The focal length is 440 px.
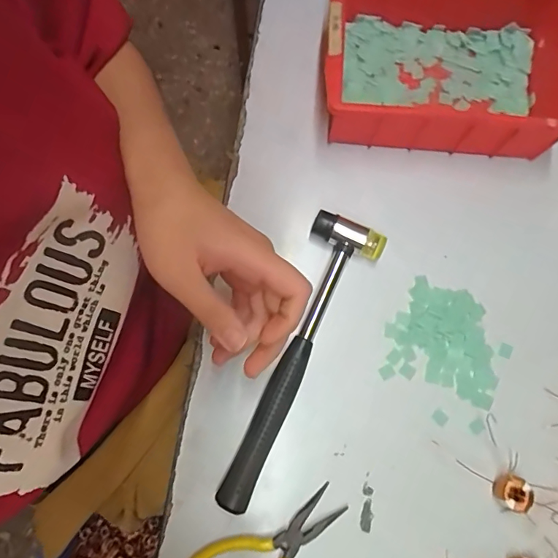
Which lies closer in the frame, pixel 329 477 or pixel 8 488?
pixel 8 488

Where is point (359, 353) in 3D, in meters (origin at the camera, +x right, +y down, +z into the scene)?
(0.065, 0.061, 0.356)

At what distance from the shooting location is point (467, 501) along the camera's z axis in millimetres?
333

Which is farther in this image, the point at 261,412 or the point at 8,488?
the point at 261,412

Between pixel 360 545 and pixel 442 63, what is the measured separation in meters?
0.41

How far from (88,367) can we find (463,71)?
39.8 cm

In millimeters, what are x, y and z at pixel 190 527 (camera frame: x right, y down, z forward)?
(-65, 182, 323)

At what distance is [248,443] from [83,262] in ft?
0.58

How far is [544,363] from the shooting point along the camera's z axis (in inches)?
14.05

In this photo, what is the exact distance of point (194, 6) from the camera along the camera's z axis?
119.7 cm

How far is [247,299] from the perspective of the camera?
29.4 cm

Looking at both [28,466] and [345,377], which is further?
[345,377]

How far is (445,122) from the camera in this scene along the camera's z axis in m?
0.34

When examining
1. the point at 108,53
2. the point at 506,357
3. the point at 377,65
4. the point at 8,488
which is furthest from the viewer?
the point at 377,65

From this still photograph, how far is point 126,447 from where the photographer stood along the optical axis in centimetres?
45.3

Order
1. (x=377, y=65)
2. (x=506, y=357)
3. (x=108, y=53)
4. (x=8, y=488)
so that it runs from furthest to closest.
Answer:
(x=377, y=65) → (x=506, y=357) → (x=108, y=53) → (x=8, y=488)

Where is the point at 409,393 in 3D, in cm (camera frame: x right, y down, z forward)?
(10.4, 9.1, 35.0)

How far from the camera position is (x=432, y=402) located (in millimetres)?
349

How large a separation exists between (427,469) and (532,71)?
1.163 feet

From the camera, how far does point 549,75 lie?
368 mm

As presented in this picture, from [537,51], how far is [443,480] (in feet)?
1.22

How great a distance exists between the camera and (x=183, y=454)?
13.25 inches

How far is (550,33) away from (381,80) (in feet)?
0.47
